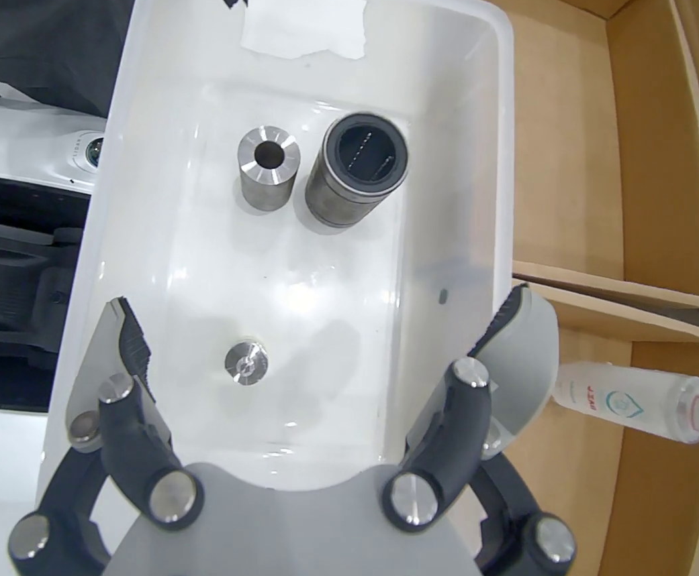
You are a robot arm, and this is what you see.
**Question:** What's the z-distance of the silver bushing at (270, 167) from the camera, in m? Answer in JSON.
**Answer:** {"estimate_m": 0.197}

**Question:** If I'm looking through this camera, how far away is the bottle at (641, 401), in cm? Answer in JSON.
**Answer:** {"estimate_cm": 20.6}

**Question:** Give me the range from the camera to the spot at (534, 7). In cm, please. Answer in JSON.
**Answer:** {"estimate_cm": 31.0}

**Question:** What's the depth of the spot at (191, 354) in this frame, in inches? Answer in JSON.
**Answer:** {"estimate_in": 8.3}

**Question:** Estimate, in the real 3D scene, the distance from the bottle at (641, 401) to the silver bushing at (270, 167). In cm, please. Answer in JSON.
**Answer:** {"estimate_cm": 27.3}

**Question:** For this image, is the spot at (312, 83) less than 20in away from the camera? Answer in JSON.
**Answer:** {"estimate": true}

